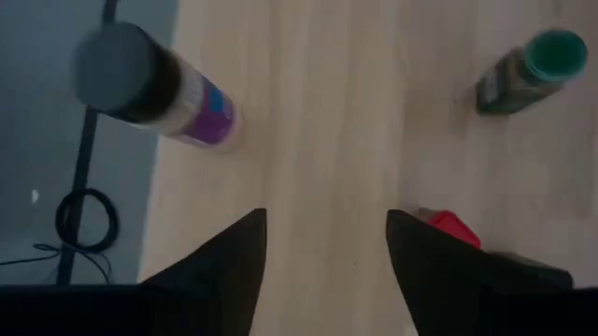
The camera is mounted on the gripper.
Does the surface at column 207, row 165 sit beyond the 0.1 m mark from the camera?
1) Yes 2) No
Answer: 1)
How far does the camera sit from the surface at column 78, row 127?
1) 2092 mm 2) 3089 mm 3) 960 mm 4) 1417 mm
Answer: 4)
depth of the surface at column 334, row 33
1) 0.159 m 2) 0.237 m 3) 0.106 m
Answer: 2)
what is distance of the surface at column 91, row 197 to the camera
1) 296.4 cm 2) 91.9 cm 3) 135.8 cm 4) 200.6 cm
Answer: 3)
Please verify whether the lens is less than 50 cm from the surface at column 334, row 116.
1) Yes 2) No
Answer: 1)
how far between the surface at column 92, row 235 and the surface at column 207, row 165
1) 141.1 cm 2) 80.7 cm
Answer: 1)
